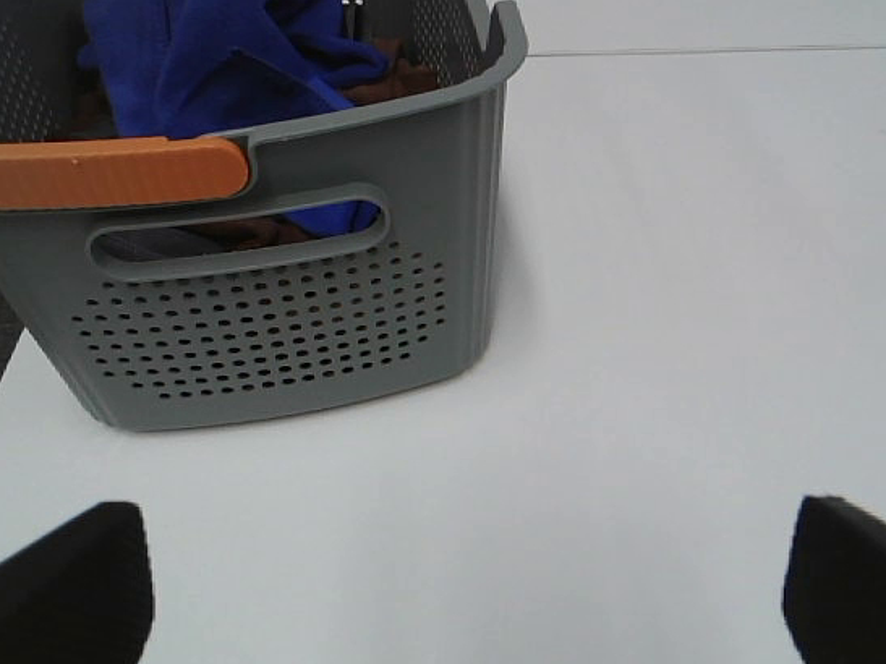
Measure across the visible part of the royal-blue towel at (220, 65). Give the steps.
True size ~ 20.4 cm
Endpoints: (81, 65), (387, 65)
Apparent size = 387 - 81 = 306 px
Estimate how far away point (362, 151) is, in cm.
31.3
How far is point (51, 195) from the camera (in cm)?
29.4
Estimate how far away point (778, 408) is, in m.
0.45
